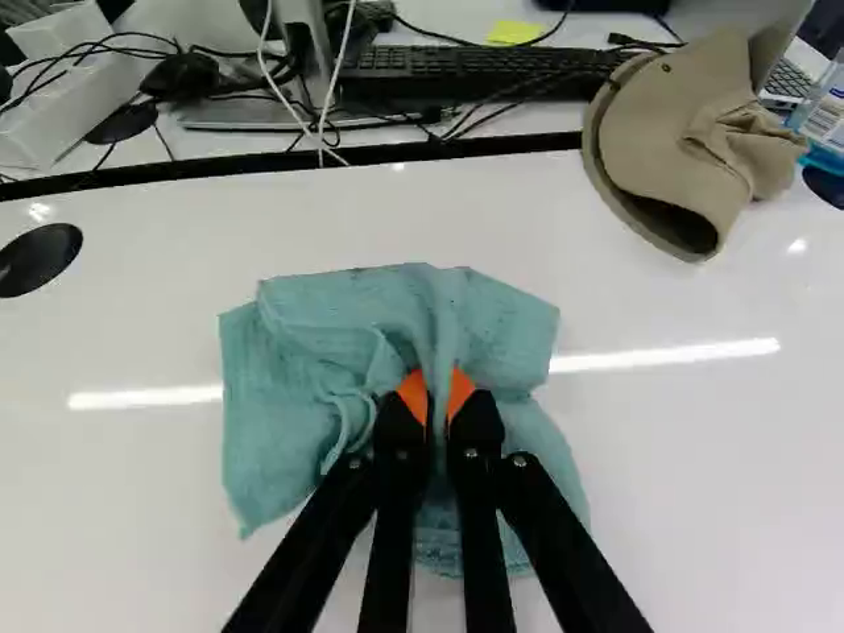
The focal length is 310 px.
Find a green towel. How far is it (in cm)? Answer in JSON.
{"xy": [326, 342], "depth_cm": 19.8}
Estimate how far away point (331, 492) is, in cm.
11.1
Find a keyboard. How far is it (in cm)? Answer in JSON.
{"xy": [388, 73], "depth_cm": 36.3}
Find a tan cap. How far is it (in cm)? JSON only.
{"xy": [683, 145], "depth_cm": 31.6}
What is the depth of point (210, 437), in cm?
19.5
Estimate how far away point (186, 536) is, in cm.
16.8
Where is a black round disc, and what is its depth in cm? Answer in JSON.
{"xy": [133, 119], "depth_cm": 37.6}
